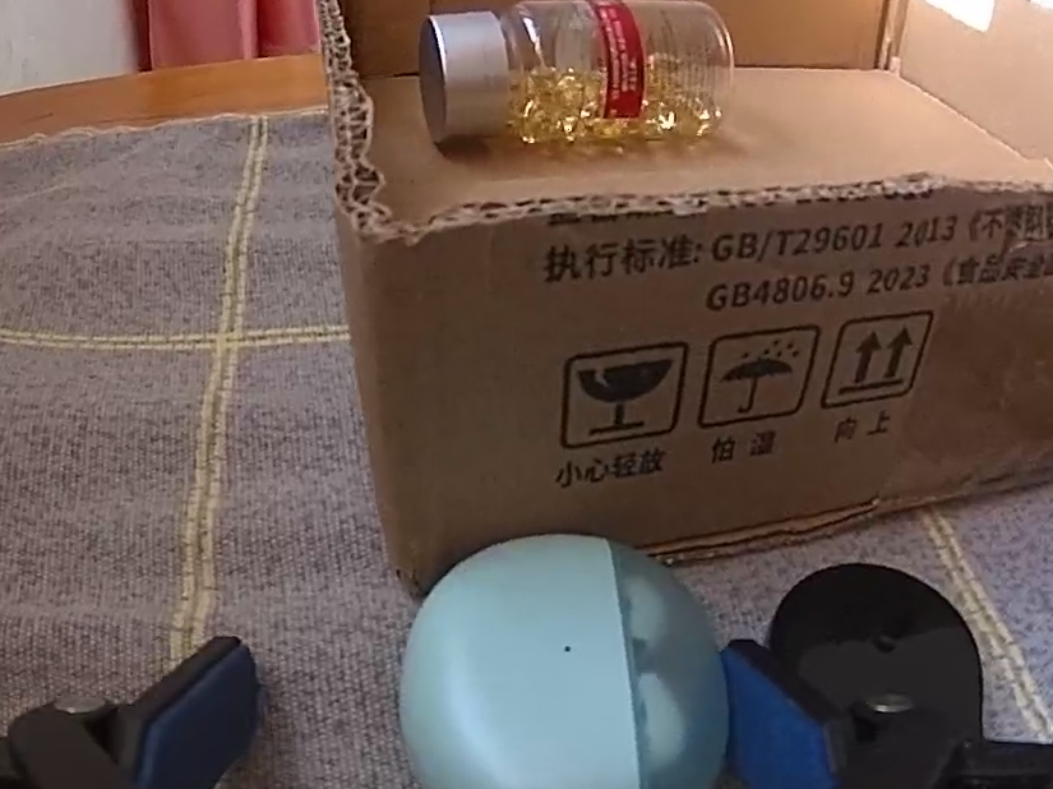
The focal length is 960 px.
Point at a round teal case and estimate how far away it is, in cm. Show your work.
Location: (550, 710)
Edge pixels: (401, 723), (725, 683)
Apparent size = √((725 - 401)² + (723 - 683)²) = 326 px
Real size ≈ 4.8 cm
Depth = focal length × real size / apparent size = 960 × 4.8 / 326 = 14.1 cm
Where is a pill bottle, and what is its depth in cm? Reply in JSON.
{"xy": [589, 72], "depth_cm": 26.9}
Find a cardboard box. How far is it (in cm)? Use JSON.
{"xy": [754, 365], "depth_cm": 15.3}
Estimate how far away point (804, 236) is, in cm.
13.8
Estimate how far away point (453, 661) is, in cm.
13.6
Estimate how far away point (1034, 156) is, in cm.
30.1
